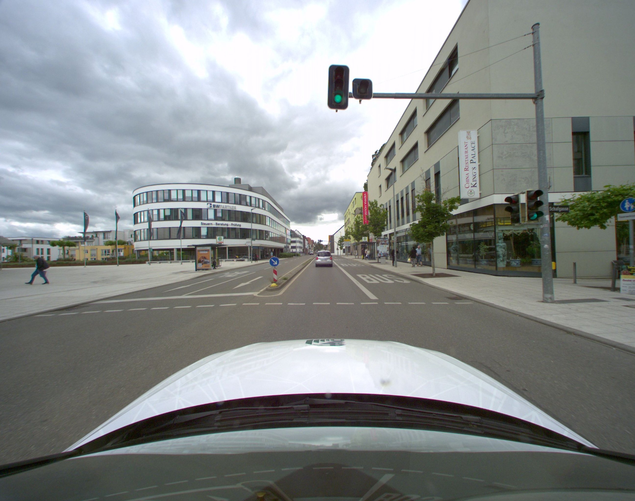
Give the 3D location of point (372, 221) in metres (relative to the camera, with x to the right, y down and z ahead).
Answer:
(5.47, -2.98, 25.97)

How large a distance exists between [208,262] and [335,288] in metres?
16.4

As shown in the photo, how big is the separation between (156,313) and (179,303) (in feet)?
4.34

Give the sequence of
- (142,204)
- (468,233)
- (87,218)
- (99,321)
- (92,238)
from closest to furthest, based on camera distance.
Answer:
(99,321), (468,233), (87,218), (142,204), (92,238)

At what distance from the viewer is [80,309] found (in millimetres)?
7616

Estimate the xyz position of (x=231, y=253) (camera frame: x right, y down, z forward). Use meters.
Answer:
(-21.53, 0.95, 56.36)

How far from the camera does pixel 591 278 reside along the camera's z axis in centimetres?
1151

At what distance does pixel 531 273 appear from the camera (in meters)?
11.7

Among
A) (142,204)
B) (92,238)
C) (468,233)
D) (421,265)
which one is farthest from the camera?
(92,238)

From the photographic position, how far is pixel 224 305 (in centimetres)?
684

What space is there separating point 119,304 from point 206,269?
46.3 feet

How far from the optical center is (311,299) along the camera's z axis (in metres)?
7.49

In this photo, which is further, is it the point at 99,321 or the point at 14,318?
the point at 14,318

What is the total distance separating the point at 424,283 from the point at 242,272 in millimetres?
13757

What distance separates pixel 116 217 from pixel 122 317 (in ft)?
140

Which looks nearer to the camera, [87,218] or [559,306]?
[559,306]

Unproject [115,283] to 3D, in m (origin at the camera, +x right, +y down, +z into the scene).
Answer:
(-13.06, 2.16, 15.05)

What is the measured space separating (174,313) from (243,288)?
13.4 feet

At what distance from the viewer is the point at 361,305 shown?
21.7 ft

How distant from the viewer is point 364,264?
2613cm

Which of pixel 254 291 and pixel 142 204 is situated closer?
pixel 254 291

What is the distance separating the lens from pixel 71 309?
8.04m

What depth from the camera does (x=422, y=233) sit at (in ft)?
42.3
